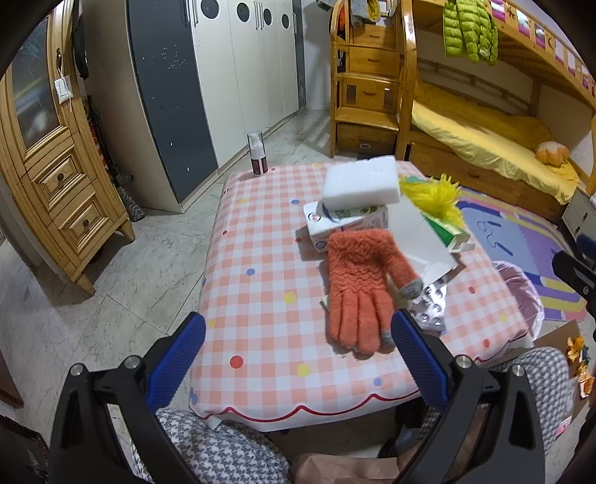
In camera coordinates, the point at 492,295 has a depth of 0.240 meters.
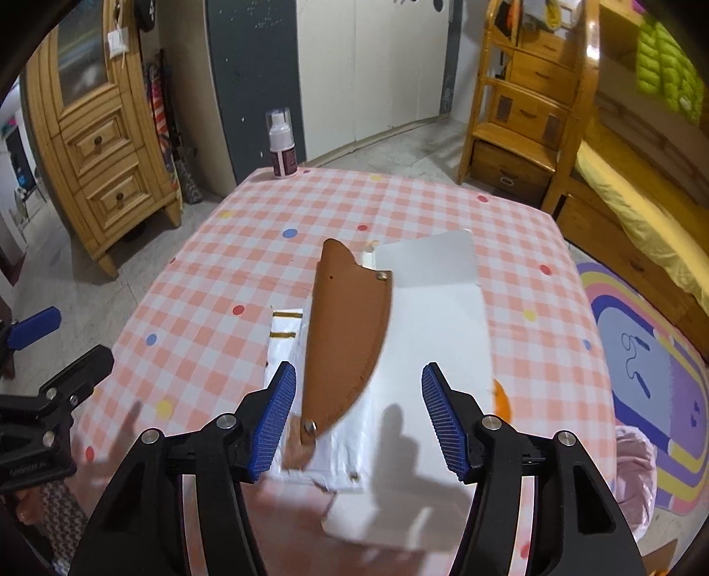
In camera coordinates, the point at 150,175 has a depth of 0.722 meters.
